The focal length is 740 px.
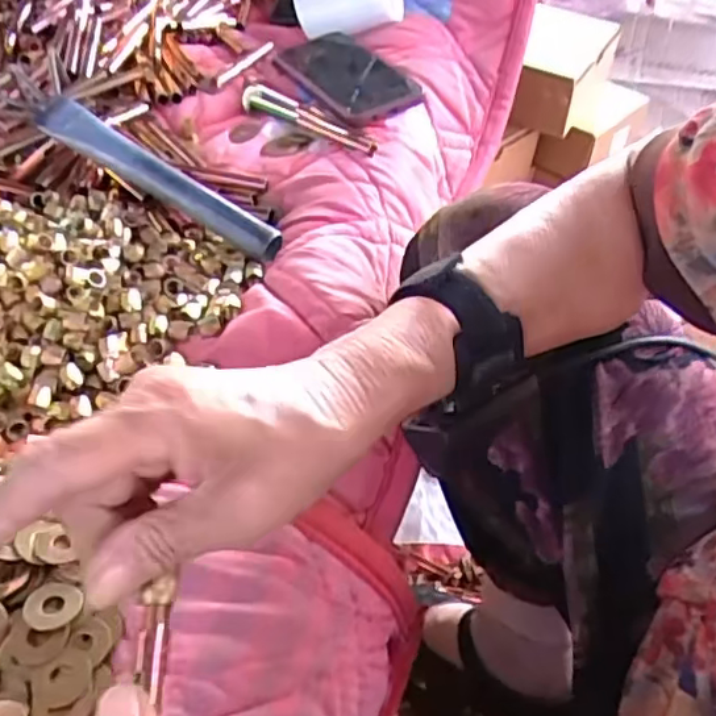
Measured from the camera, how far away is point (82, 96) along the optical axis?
0.629m

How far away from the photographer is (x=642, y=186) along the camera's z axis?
345 mm

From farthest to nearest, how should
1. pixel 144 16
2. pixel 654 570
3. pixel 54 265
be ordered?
pixel 144 16 > pixel 54 265 > pixel 654 570

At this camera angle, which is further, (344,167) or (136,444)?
(344,167)

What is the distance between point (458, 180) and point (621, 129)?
0.394m

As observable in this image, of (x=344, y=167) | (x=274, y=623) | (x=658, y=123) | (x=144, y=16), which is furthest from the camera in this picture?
(x=658, y=123)

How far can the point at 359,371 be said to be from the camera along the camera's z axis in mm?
288

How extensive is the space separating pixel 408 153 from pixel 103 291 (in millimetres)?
263

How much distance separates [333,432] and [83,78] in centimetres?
50.9

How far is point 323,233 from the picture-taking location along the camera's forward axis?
1.654 ft

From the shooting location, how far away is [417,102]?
0.610m

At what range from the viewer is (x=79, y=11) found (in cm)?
67.4

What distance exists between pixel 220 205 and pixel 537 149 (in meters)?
0.549

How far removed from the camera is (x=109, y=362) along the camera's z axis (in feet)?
1.464

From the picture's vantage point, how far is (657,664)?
38.0 centimetres

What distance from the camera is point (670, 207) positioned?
0.323 meters

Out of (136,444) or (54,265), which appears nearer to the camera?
(136,444)

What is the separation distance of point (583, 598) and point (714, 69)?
1443mm

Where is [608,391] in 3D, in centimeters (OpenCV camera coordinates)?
(14.0, 1.9, 41.2)

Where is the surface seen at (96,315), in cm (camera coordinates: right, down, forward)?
(-16.5, -2.7, 46.7)

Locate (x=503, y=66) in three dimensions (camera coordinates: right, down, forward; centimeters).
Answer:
(13.9, -27.8, 70.5)

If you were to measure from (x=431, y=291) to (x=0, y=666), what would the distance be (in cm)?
25.0

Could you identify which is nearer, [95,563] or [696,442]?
[95,563]
